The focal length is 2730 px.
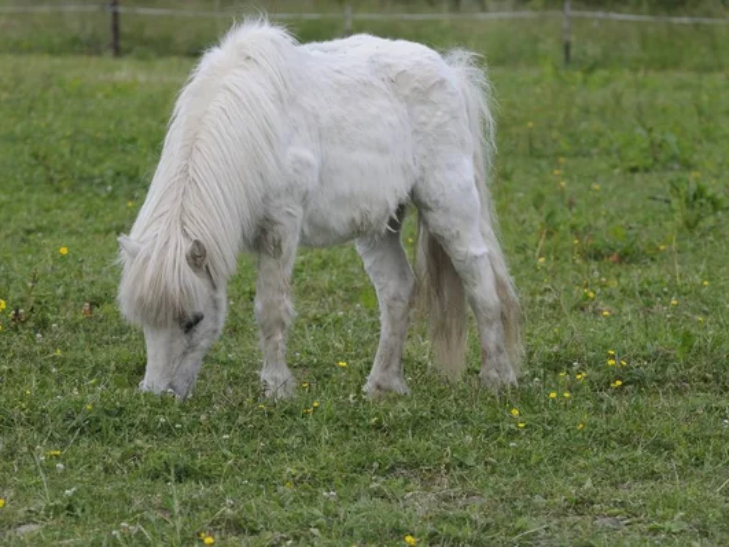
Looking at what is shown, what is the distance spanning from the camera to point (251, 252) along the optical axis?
11814 mm

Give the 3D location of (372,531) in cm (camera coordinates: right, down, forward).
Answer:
(3, 83, 875)

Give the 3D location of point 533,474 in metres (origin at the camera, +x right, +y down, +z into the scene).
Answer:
(0.62, 0.74, 10.08)

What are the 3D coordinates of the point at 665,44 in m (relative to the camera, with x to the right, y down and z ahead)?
(4.20, -3.19, 38.11)

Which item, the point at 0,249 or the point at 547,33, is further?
the point at 547,33

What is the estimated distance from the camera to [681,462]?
10355mm

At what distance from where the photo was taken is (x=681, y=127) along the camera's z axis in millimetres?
26568

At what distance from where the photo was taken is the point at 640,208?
20.5 meters

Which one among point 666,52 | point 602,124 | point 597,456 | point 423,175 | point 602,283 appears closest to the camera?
point 597,456

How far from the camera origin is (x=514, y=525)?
29.3 ft

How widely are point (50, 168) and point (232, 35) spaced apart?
9640 millimetres

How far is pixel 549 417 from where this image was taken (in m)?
11.2

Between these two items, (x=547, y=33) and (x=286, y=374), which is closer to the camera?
(x=286, y=374)

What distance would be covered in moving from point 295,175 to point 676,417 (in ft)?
6.23

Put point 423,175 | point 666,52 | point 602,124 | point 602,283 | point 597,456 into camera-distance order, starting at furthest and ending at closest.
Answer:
point 666,52
point 602,124
point 602,283
point 423,175
point 597,456

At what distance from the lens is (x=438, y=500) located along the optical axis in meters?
9.52

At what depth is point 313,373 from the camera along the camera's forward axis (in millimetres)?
12954

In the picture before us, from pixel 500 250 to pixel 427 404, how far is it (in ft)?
5.86

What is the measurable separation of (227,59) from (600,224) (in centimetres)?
774

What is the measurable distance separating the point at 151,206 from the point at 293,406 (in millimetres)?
985

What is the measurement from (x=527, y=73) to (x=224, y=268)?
24.1m

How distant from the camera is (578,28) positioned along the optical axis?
39896 mm

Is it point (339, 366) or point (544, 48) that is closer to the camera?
point (339, 366)
